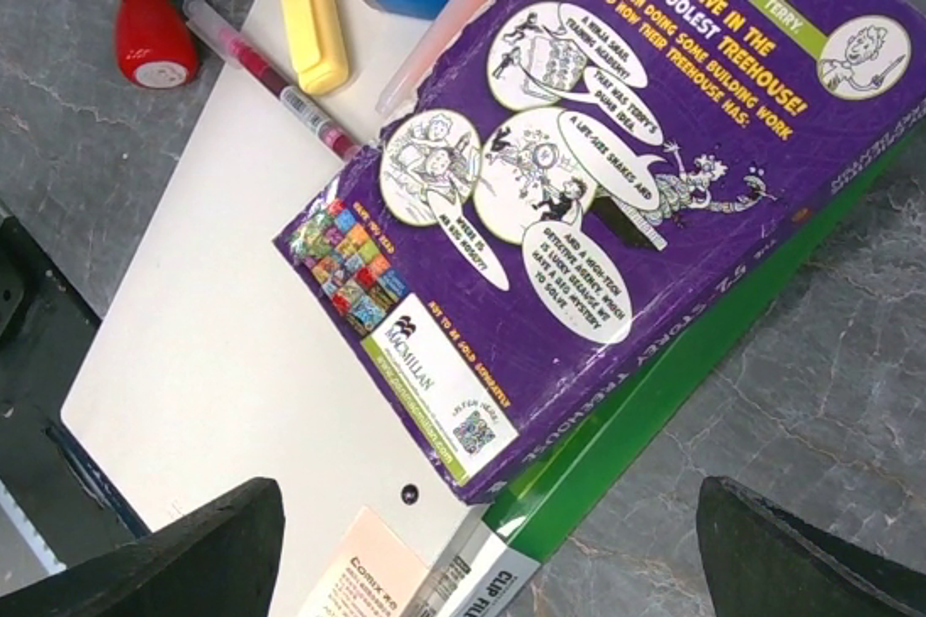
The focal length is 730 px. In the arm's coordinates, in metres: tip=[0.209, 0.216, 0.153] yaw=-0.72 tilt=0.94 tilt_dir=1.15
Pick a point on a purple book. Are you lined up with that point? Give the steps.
Purple book: pixel (632, 134)
Spot straight below the gripper: (629, 451)
Gap right in the picture ≈ 0.011 m
Gap up in the picture ≈ 0.103 m
Picture right, in the arm's axes = (cos(yaw), sin(yaw)) = (cos(-0.72), sin(-0.72)) = (0.752, -0.659)
Picture up, in the arm's axes = (-sin(yaw), cos(yaw)) = (0.659, 0.752)
Move = gap right × picture right + gap up × picture up = 0.011 × (0.752, -0.659) + 0.103 × (0.659, 0.752) = (0.076, 0.070) m
New position = tip + move = (0.209, 0.216) + (0.076, 0.070) = (0.285, 0.286) m
Distance to move = √(0.076² + 0.070²) = 0.103 m
Lined up (within 0.02 m)? 0.103 ≥ 0.02, so no
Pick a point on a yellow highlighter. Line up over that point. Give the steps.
Yellow highlighter: pixel (323, 68)
Spot straight below the gripper: (629, 451)
Gap right in the picture ≈ -0.126 m
Gap up in the picture ≈ 0.158 m
Picture right, in the arm's axes = (cos(yaw), sin(yaw)) = (cos(-0.72), sin(-0.72)) = (0.752, -0.659)
Picture up, in the arm's axes = (-sin(yaw), cos(yaw)) = (0.659, 0.752)
Move = gap right × picture right + gap up × picture up = -0.126 × (0.752, -0.659) + 0.158 × (0.659, 0.752) = (0.009, 0.202) m
New position = tip + move = (0.209, 0.216) + (0.009, 0.202) = (0.218, 0.418) m
Distance to move = √(0.009² + 0.202²) = 0.202 m
Already lined up (within 0.02 m)? 0.202 ≥ 0.02, so no
